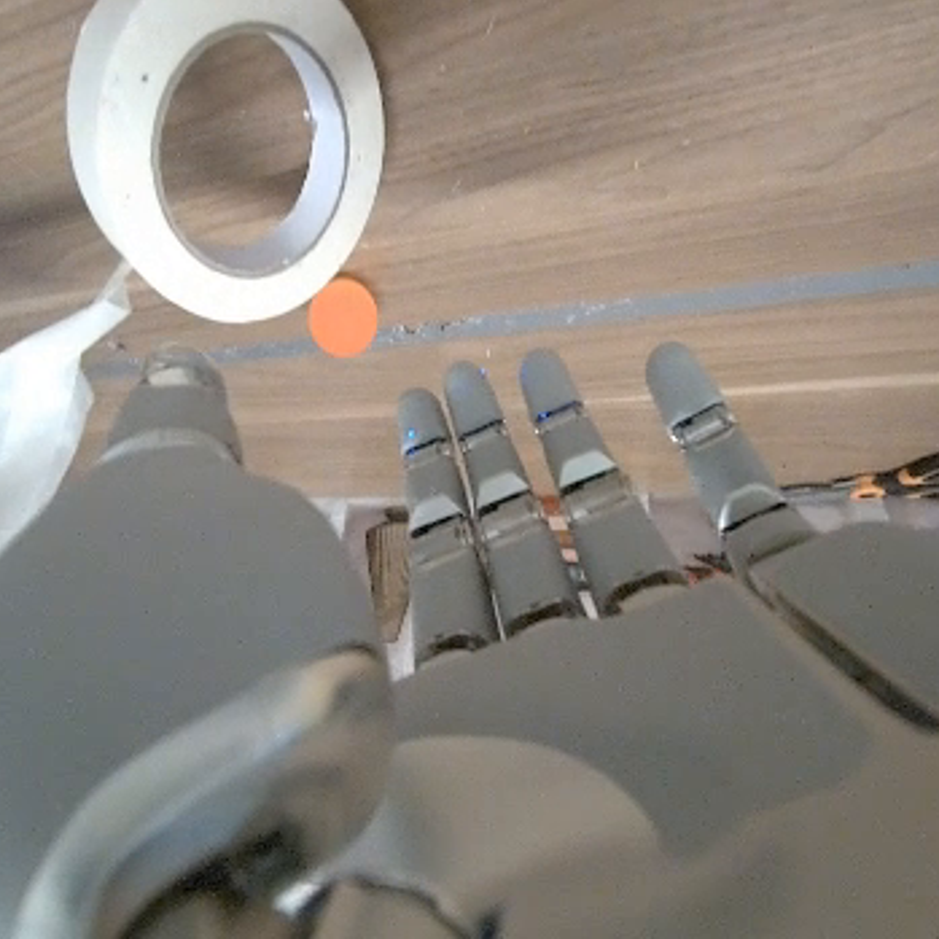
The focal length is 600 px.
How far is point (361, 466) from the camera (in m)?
0.596
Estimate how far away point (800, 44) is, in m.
0.219
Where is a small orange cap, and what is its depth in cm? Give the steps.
Position in the image: (343, 313)
Opposite edges: (308, 316), (378, 316)
Span in pixels = 378 - 308 = 70 px
True span ≈ 4.1 cm
Depth = focal length · true span / span in pixels = 600 · 4.1 / 70 = 35.1 cm
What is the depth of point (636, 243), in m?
0.310
